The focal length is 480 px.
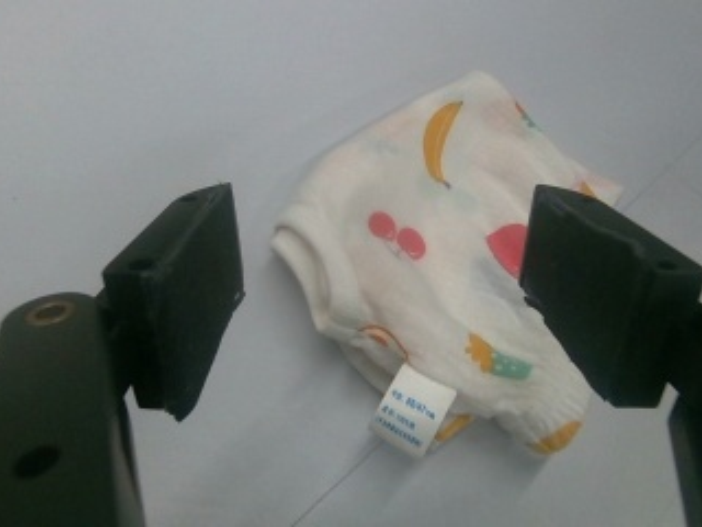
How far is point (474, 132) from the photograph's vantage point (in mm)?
238

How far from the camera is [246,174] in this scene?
0.731 ft

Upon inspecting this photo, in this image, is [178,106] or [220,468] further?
[178,106]

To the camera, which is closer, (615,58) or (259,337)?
(259,337)

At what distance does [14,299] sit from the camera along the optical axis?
0.184m

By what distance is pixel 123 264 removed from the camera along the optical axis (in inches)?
3.05

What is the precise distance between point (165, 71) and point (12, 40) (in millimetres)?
79

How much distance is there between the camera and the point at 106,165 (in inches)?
8.48

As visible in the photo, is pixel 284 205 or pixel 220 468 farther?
pixel 284 205

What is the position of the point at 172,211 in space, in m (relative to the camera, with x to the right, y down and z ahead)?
(-0.037, -0.011, 0.097)

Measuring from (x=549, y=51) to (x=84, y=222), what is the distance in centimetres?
27.6

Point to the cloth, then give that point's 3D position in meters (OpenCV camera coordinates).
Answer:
(433, 253), at (0.036, -0.004, 0.209)

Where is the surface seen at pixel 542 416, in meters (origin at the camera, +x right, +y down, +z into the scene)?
(0.067, 0.053, 0.165)

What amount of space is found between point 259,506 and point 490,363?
3.74 inches

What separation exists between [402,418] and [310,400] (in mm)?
42

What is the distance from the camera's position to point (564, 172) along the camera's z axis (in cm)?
23.0

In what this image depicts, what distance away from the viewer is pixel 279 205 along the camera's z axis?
218 mm

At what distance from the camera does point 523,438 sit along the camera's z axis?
0.552ft
